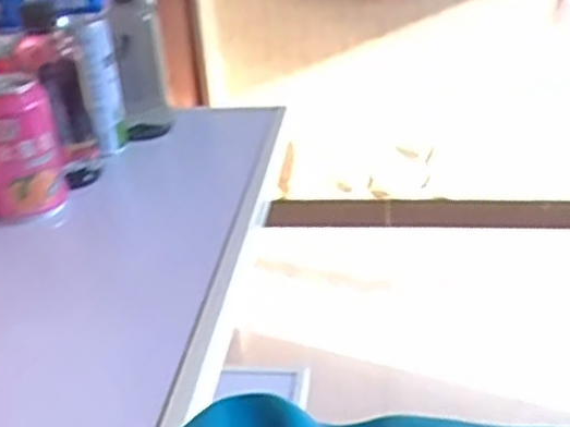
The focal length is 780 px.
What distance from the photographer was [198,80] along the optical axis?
2804mm

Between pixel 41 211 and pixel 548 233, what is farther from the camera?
pixel 548 233

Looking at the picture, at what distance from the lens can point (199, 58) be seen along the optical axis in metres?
2.812

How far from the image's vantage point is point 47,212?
682 mm

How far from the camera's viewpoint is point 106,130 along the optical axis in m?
0.791

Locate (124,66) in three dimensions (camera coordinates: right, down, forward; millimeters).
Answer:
(-176, -161, 857)

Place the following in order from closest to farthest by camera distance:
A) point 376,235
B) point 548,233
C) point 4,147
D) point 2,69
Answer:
point 4,147
point 2,69
point 548,233
point 376,235

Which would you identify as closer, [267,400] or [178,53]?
[267,400]

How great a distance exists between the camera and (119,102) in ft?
2.615

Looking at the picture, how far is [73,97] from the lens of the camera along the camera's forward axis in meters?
0.735

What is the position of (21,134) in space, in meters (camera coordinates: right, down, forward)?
(-0.215, -0.064, 0.637)

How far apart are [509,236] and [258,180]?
2.203 m

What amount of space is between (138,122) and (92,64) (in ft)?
0.349

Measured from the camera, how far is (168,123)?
33.20 inches

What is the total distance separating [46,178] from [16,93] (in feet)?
0.244

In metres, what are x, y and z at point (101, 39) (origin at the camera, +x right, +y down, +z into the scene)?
(-0.178, -0.169, 0.759)

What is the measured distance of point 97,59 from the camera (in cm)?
76.1

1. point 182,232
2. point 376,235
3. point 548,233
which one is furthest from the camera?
point 376,235

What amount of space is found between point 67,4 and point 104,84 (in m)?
0.103

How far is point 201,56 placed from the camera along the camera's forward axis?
2845 mm

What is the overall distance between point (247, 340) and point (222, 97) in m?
0.914

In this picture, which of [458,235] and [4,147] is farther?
[458,235]

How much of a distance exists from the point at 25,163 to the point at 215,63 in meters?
2.325
